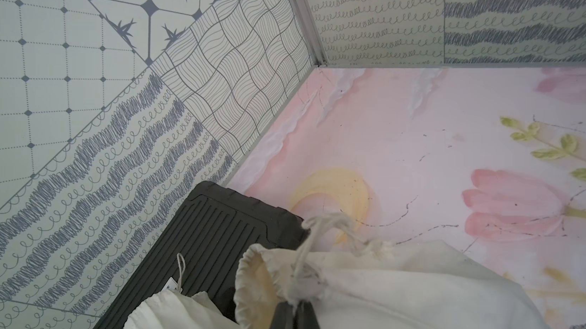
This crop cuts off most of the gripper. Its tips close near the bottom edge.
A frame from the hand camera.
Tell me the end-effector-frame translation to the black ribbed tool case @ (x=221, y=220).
Move the gripper 122 millimetres left, 150 millimetres down and 268 millimetres forward.
